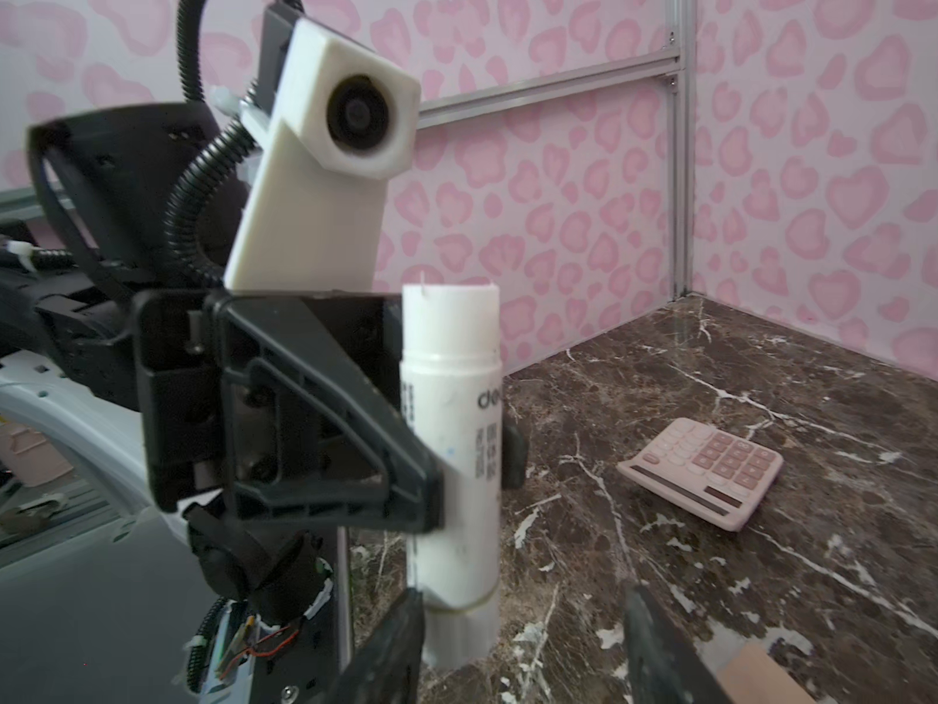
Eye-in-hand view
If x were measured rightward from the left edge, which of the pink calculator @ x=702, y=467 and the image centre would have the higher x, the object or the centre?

the object

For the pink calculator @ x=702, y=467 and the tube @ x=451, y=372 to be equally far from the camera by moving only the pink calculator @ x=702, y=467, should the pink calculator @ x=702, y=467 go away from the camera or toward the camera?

toward the camera

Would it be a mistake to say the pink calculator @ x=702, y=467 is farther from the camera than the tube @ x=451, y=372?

no

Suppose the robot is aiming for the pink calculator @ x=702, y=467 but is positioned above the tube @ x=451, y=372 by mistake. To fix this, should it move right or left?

right

